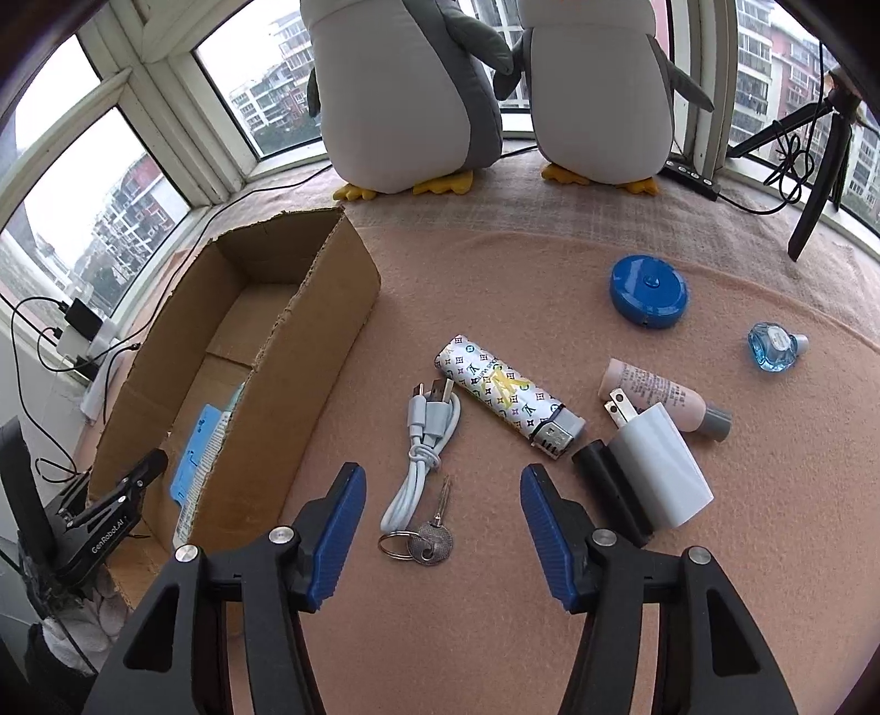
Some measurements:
the patterned lighter how wide
Use millimeters. Digits only.

21

Distance between the white charger plug at pixel (x=670, y=487) and the patterned lighter at pixel (x=515, y=398) please
Use millimeters. Digits only.

82

Is the pink tube nearer to the camera than the white charger plug at pixel (x=670, y=487), or the other way round?

white charger plug

Please tell me the depth of the patterned lighter as seen from the camera. Use millimeters. Digits only.

157

